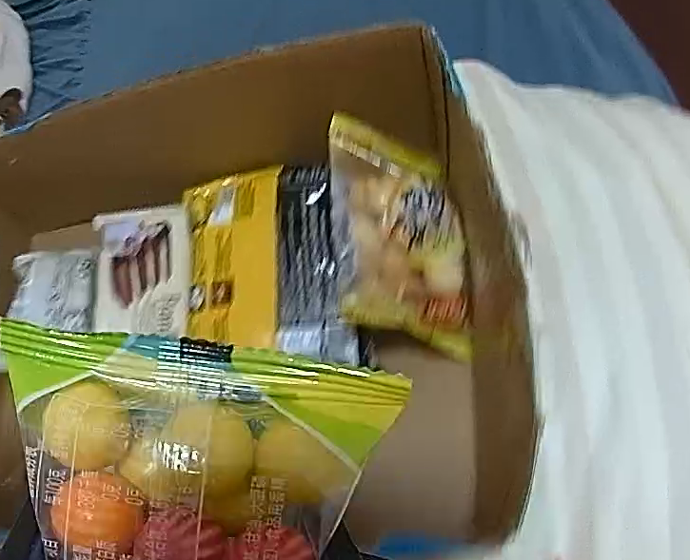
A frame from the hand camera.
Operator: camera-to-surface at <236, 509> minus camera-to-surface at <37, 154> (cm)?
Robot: about -25.8 cm
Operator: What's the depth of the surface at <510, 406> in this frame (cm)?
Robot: about 23.6 cm
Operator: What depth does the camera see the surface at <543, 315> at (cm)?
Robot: about 32.6 cm
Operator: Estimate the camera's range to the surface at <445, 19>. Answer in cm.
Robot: about 92.2 cm
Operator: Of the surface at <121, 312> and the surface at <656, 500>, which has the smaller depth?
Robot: the surface at <656, 500>
